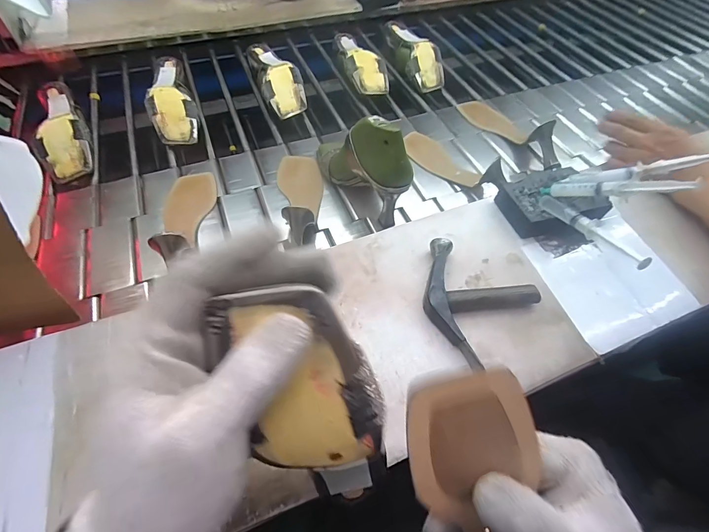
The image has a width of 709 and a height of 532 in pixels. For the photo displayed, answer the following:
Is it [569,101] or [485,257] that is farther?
[569,101]

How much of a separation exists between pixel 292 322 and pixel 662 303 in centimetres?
49.0

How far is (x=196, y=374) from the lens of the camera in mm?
166

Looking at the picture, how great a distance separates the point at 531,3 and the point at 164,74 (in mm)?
1097

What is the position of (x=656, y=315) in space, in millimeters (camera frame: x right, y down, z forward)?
(363, 59, 431)

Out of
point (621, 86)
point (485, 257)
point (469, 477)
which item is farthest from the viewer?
point (621, 86)

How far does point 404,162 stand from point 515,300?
217 millimetres

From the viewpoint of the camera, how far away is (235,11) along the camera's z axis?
87.2cm

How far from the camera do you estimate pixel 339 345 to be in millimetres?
182

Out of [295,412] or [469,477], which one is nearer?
[295,412]

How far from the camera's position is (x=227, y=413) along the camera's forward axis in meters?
0.15

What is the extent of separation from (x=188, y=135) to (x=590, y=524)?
721 millimetres

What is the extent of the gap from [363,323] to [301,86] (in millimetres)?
527

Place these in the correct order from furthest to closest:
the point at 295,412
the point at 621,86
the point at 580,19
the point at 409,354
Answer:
the point at 580,19, the point at 621,86, the point at 409,354, the point at 295,412

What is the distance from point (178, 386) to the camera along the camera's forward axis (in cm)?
16.0

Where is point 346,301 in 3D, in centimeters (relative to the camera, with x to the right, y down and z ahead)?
(-0.9, 4.1, 41.8)

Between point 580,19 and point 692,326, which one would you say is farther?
point 580,19

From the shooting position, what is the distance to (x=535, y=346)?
401 millimetres

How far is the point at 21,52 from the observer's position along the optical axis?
71.7 cm

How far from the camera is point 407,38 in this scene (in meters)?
0.81

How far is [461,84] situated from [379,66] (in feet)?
0.71

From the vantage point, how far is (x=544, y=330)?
41.2 cm

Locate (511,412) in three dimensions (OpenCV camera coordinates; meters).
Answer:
(0.087, 0.081, 0.199)
